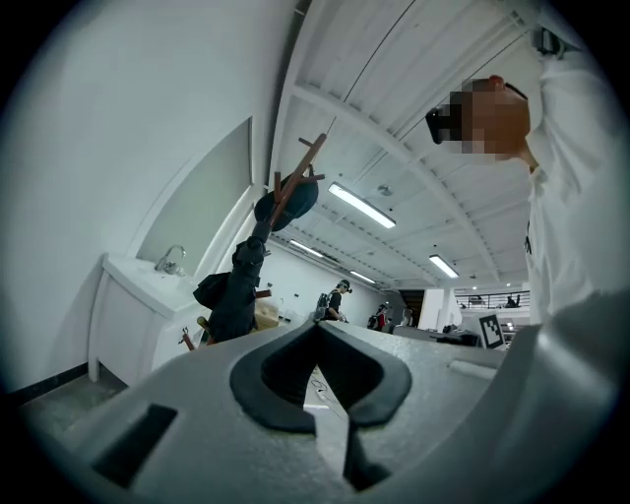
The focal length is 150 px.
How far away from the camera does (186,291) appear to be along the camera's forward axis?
3.693 feet

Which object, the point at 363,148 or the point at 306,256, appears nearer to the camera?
the point at 363,148

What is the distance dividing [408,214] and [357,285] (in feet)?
12.357

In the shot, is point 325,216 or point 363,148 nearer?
point 363,148

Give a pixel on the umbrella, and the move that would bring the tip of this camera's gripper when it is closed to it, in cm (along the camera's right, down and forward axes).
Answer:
(234, 291), offset (-17.6, 3.5, 17.2)

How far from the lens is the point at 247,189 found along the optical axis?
2.553m

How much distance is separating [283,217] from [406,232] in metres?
3.010

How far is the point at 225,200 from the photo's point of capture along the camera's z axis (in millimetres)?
1933

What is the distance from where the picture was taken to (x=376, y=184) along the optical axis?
203.4 centimetres

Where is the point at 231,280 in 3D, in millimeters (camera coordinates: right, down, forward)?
(-180, 65, 292)

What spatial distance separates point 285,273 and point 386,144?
4.717 meters

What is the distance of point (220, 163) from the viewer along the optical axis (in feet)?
4.297

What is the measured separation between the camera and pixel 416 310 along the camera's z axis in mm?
4977

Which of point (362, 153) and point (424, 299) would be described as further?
point (424, 299)

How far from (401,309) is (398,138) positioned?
570.2 centimetres

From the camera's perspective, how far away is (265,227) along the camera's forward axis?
0.351 meters

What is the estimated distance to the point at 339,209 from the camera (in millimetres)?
2948

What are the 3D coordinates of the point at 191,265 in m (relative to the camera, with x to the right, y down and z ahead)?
(-1.765, 0.223, 1.755)
